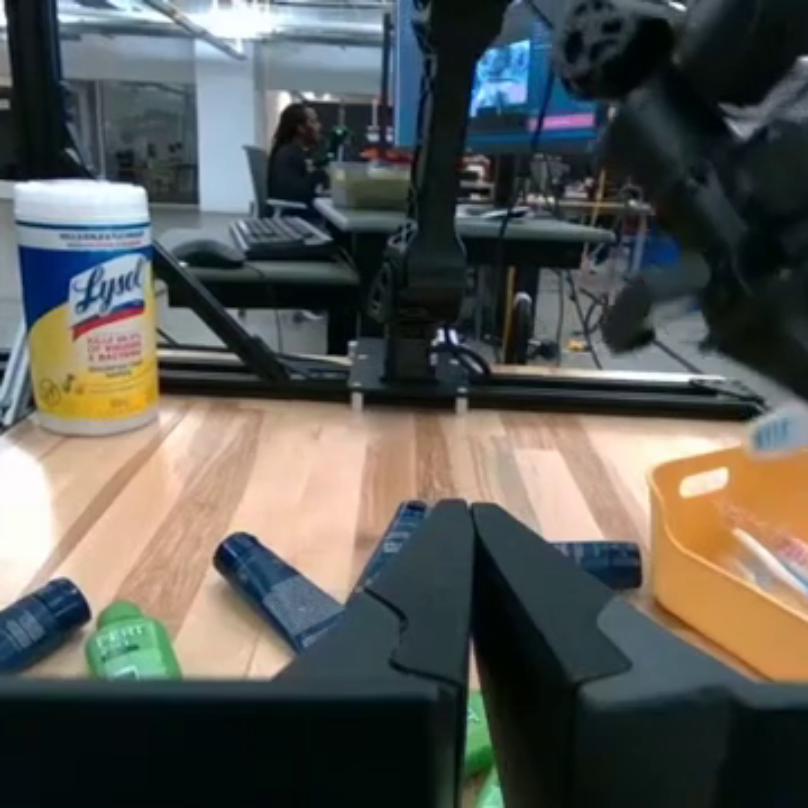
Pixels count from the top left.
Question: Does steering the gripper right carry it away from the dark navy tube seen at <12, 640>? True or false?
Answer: True.

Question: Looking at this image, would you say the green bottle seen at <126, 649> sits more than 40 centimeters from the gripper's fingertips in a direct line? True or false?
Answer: False.

